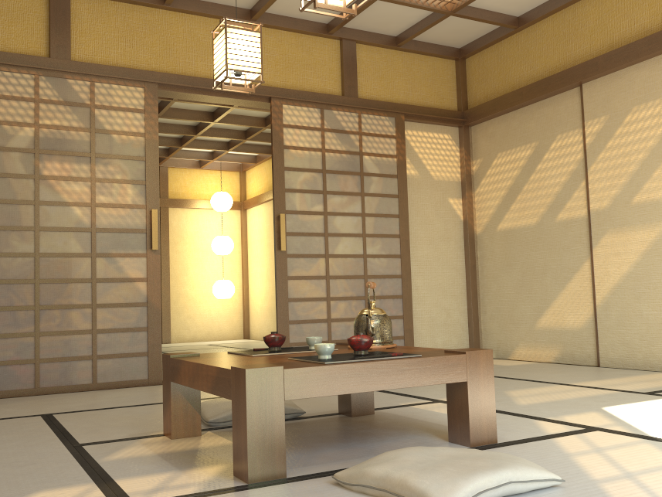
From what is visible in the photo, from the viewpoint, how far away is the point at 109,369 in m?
4.86

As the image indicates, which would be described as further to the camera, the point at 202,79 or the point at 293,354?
the point at 202,79

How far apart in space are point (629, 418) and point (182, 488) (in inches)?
77.8

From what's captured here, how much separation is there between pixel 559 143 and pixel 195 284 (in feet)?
23.6

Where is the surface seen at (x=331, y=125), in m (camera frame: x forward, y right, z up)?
(5.90, 0.00, 1.06)

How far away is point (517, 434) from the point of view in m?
2.73

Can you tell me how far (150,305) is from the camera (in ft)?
16.5

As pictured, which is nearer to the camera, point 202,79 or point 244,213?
point 202,79

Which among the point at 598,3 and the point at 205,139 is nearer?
the point at 598,3

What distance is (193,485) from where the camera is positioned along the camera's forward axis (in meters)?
2.10

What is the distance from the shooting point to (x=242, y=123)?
8.91m

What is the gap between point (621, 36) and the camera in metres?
5.15

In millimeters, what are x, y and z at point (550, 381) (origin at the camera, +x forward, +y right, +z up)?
(4397, 1408, -853)

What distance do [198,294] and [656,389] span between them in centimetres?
856

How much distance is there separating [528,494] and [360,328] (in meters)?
1.24

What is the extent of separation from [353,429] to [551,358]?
3.32 m

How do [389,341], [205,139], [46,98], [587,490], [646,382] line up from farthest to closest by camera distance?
[205,139] → [46,98] → [646,382] → [389,341] → [587,490]

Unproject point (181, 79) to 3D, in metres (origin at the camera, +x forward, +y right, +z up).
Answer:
(5.34, -1.16, 1.32)

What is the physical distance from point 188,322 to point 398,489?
9.79 meters

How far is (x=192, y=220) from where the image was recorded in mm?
11454

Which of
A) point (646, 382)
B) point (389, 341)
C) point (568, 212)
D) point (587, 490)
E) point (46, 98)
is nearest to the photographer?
point (587, 490)

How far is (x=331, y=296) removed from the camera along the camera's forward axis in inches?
227

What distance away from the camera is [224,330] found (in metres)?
11.6
